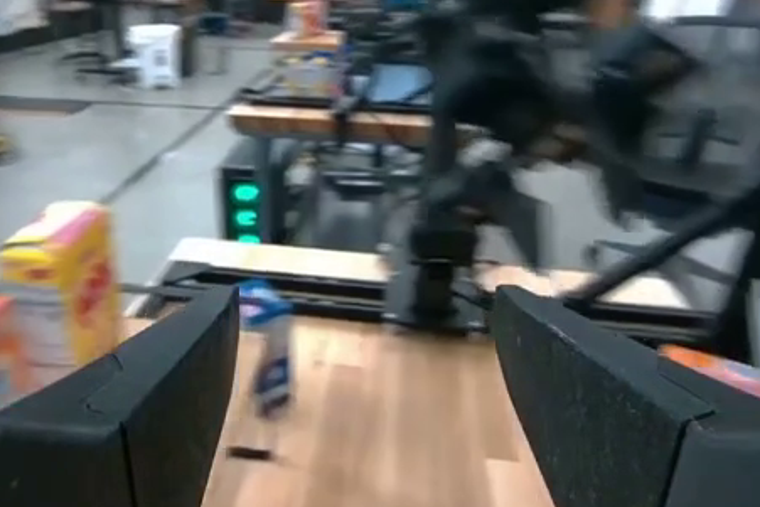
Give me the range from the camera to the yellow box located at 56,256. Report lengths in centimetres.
33.5
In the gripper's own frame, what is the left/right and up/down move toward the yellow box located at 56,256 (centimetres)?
left by 17.6 / down by 8.2
